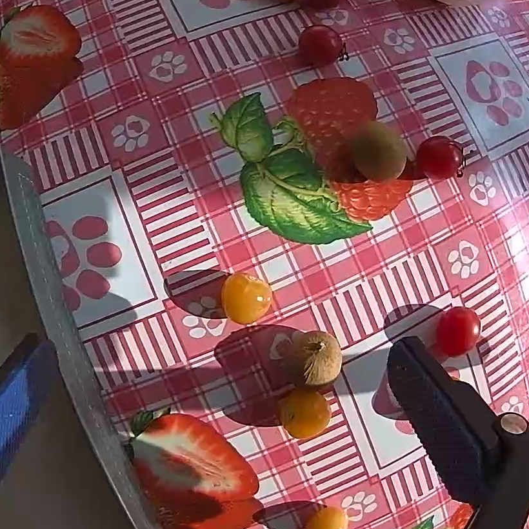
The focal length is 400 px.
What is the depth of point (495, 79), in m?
0.19
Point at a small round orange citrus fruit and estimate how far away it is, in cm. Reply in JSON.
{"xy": [304, 409], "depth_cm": 15.2}
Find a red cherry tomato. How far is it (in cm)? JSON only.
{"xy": [458, 330], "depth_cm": 15.6}
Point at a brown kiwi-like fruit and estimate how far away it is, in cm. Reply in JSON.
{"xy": [375, 144], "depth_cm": 16.4}
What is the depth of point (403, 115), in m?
0.19
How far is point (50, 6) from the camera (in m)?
0.21
